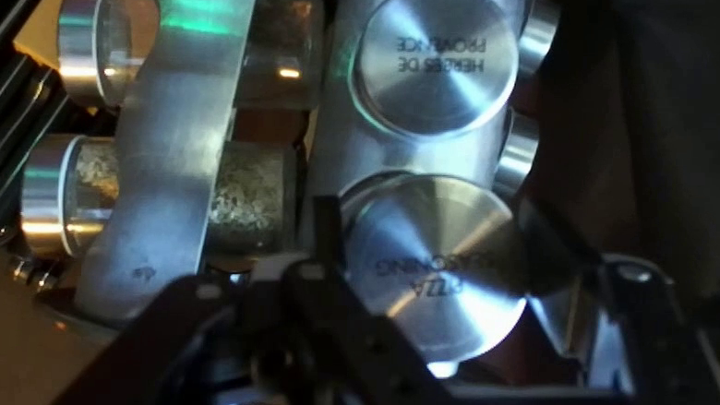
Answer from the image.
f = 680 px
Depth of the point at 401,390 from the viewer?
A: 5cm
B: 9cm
B
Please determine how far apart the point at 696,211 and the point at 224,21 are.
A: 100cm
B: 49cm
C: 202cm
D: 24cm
D
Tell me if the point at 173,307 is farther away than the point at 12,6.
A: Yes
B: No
B
